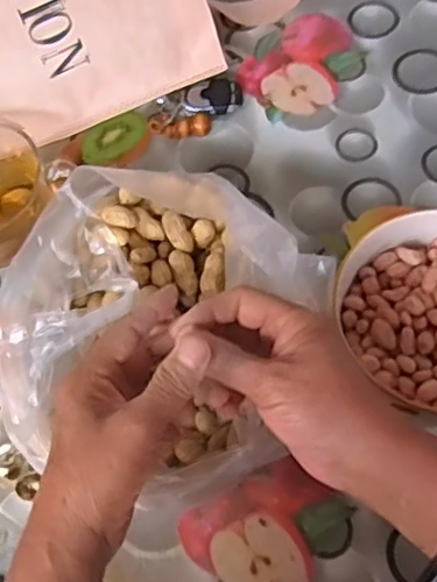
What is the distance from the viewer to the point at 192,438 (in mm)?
446

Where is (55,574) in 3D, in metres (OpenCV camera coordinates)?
(-0.075, 0.129, 0.307)

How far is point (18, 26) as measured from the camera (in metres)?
0.524

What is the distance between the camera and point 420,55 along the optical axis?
1.960ft

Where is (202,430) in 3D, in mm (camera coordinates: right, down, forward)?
(-12, 92, 456)

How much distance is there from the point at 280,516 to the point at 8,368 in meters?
0.197

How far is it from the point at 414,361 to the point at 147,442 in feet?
0.613

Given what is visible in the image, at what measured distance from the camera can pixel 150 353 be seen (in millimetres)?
405

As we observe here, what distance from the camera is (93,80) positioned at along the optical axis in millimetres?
550

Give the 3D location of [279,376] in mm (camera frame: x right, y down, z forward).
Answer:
(29, 43, 352)

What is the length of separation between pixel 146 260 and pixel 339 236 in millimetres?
149

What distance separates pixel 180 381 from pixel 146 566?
16.1 centimetres

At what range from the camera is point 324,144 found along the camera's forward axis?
56.9cm

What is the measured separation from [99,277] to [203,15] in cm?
23.4

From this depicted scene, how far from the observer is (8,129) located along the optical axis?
0.500 metres

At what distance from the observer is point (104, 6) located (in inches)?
21.03

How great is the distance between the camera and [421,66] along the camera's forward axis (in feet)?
1.946
